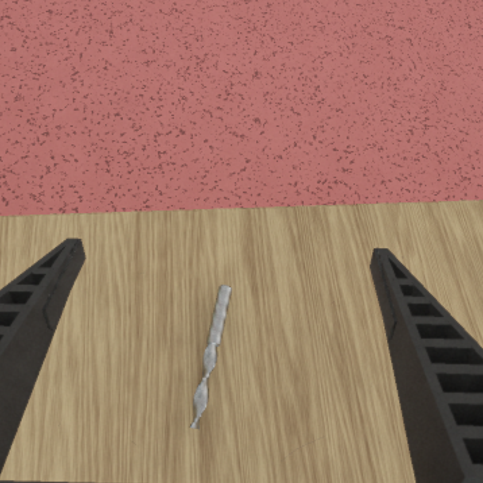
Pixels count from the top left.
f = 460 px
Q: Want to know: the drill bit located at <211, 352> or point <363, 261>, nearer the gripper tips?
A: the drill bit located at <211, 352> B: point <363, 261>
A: A
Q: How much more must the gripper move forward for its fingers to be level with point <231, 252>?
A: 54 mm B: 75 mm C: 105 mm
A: B
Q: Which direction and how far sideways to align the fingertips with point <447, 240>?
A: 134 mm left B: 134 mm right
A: B
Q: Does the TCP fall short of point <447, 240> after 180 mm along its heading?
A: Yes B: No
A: B
